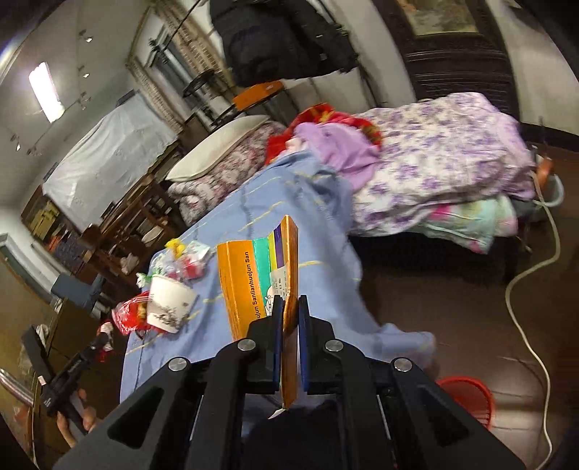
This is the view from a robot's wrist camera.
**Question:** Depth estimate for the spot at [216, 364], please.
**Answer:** 64 millimetres

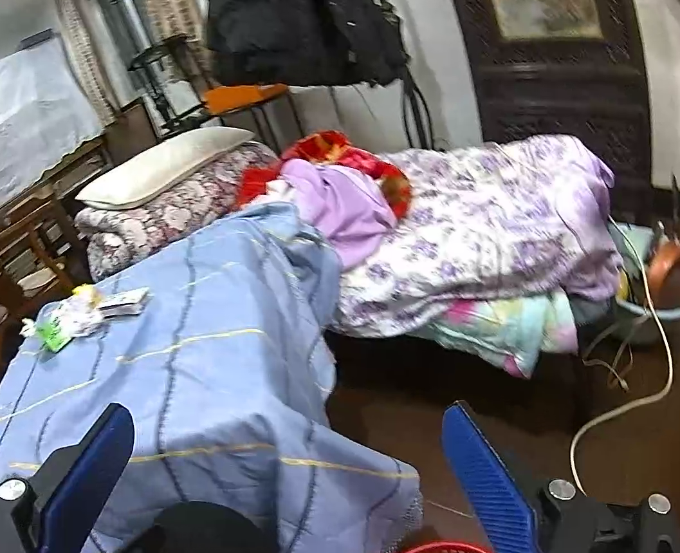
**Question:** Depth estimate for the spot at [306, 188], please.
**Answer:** 873 millimetres

